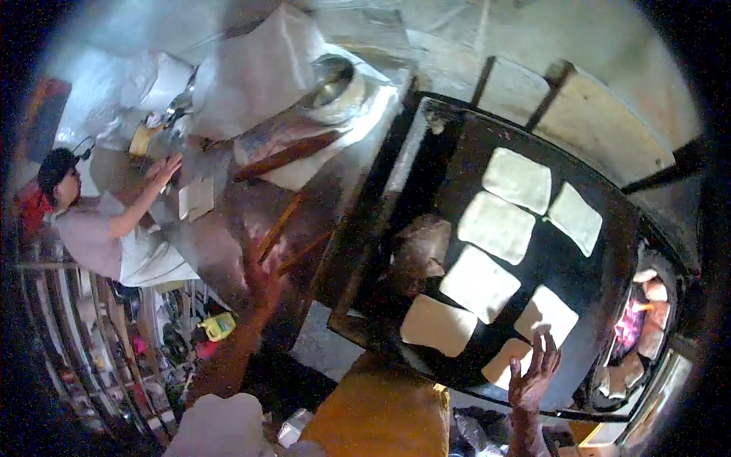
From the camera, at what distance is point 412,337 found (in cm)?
45.7

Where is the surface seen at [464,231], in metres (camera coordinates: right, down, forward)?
(0.215, -0.002, 0.447)

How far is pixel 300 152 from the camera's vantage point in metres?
0.500

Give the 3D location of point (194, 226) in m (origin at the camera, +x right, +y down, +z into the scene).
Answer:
(-0.575, -0.021, 0.665)

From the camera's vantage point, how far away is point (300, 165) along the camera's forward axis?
0.504m

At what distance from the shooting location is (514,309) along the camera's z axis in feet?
1.273

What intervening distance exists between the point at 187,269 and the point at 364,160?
841 mm

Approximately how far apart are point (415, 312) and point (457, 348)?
0.415 ft

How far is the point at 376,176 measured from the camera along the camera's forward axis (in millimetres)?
508

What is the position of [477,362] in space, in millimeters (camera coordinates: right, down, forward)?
(253, 279, 398)

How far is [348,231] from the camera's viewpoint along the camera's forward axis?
1.645 ft

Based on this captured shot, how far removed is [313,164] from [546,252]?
546mm

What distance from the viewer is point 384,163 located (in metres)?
0.513

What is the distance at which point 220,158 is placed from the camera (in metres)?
0.600

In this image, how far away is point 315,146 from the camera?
48.9cm
